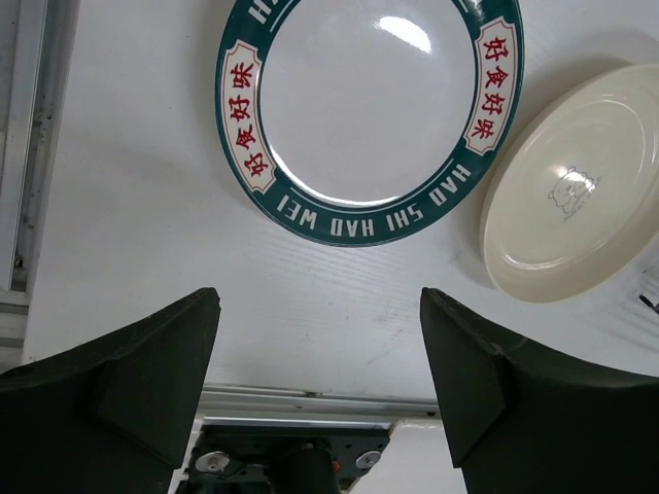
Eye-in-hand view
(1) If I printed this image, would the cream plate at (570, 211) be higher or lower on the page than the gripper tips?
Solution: In the image, the cream plate at (570, 211) appears higher than the gripper tips.
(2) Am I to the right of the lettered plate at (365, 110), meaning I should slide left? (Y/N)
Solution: N
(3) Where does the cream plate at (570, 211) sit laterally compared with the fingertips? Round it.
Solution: The side-to-side move that centers the gripper on the cream plate at (570, 211) is 21 cm right.
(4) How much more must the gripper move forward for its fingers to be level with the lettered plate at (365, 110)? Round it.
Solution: The gripper's remaining advance to be level with the lettered plate at (365, 110) is 13 cm.
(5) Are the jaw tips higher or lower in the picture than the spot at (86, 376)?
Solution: The jaw tips are higher in the picture.
